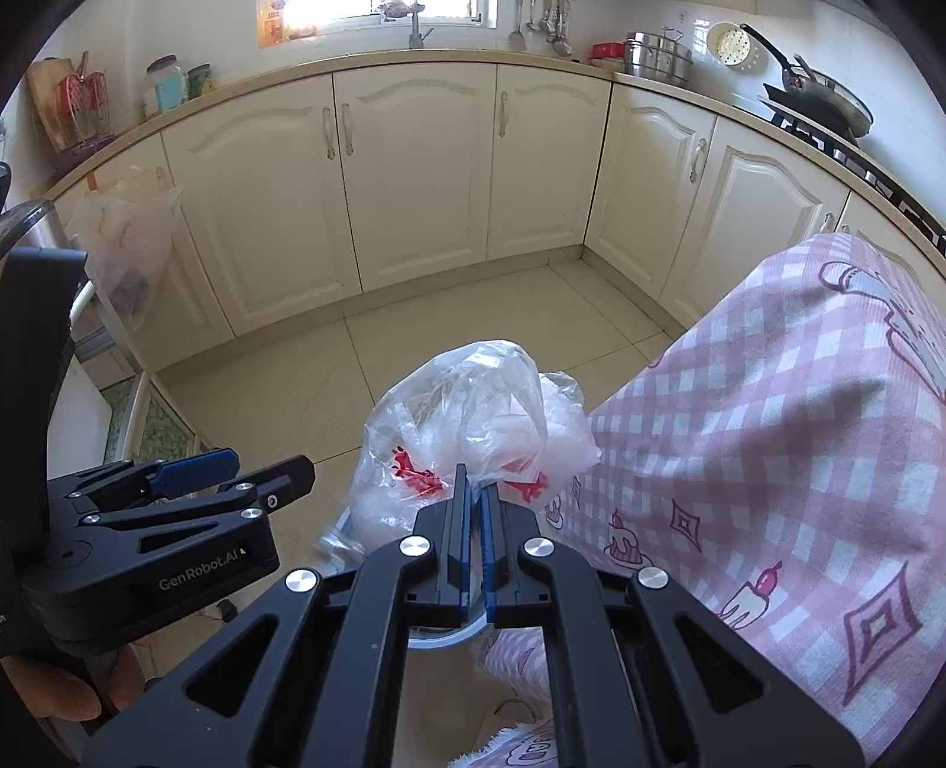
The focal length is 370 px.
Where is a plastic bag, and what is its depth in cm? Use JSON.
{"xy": [478, 406], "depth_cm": 14.1}
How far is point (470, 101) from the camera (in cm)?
76.2
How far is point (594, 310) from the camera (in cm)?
119.3
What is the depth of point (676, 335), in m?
1.084
